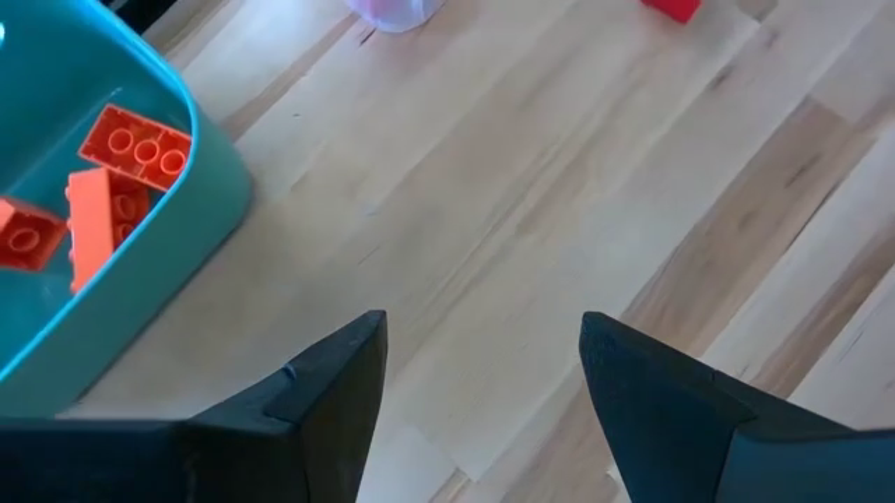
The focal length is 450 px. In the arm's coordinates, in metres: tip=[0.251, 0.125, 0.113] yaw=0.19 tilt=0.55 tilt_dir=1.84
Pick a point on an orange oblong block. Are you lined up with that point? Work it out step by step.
Orange oblong block: pixel (32, 228)
Where the gripper would land: (483, 340)
Error right in the picture: about -0.241 m
Error up in the picture: about 0.060 m
Picture right, in the arm's axes = (cos(yaw), sin(yaw)) = (cos(0.19), sin(0.19)) = (0.982, 0.189)
Picture up, in the arm's axes = (-sin(yaw), cos(yaw)) = (-0.189, 0.982)
Move = error right * picture right + error up * picture up = -0.241 * (0.982, 0.189) + 0.060 * (-0.189, 0.982) = (-0.248, 0.013) m
Target = tip + move = (0.251, 0.125) + (-0.248, 0.013) = (0.003, 0.138) m
Length of the move = sqrt((-0.248)^2 + 0.013^2) = 0.248 m
Lined up (within 0.02 m)? 0.248 >= 0.02, so no
